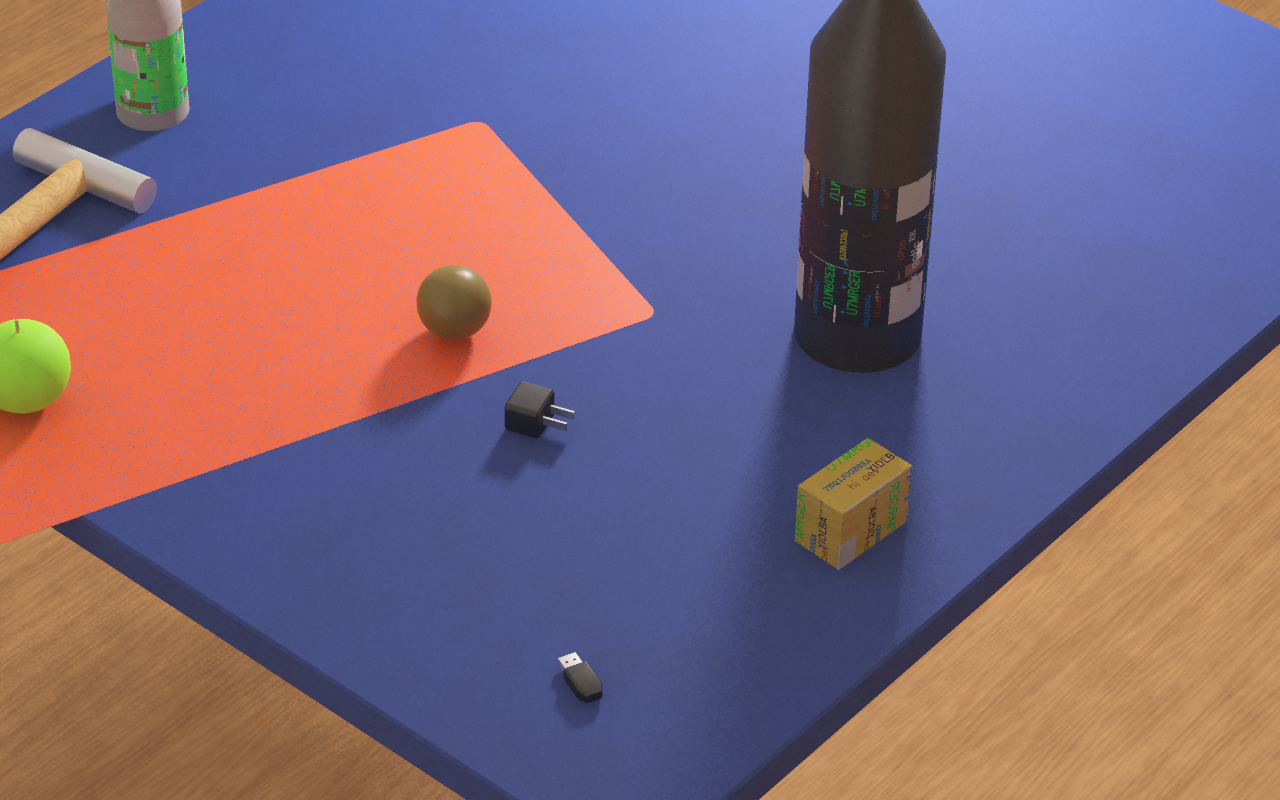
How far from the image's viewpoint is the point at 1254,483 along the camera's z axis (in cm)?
375.2

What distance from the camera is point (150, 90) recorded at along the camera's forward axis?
257.5 cm

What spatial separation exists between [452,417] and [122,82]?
413 mm

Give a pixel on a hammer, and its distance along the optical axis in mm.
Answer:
(66,185), 2509 mm

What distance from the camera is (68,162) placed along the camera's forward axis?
99.45 inches

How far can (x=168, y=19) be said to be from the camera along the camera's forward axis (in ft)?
8.350

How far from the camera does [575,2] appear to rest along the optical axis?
2735 millimetres

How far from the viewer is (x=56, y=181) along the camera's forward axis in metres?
2.506

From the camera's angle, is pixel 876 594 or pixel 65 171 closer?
pixel 876 594

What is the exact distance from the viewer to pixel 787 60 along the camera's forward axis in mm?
2680

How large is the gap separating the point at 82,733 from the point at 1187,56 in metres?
1.352

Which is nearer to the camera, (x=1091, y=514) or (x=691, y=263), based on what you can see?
(x=691, y=263)

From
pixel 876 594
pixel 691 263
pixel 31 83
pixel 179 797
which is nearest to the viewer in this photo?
pixel 876 594

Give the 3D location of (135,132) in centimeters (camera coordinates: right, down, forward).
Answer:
(-37.0, -19.6, 259.6)

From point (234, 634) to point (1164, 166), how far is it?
80.1cm

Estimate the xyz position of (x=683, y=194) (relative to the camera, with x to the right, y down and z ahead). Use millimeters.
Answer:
(31, -148, 2550)

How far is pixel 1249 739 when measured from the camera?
3463mm

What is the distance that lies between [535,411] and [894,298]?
0.830 ft
